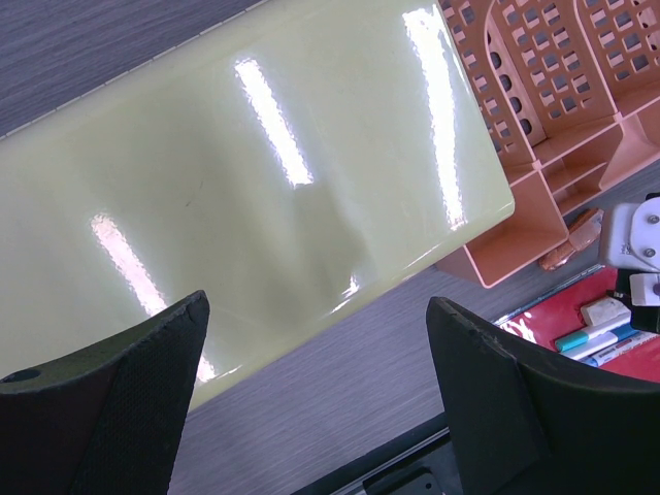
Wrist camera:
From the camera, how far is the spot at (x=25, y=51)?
0.327 m
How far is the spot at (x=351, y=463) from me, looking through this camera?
0.408 m
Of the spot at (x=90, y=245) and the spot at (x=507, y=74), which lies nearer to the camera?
The spot at (x=90, y=245)
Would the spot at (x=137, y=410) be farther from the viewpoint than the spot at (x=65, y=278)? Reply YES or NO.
NO
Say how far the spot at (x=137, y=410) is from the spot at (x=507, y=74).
0.423 m
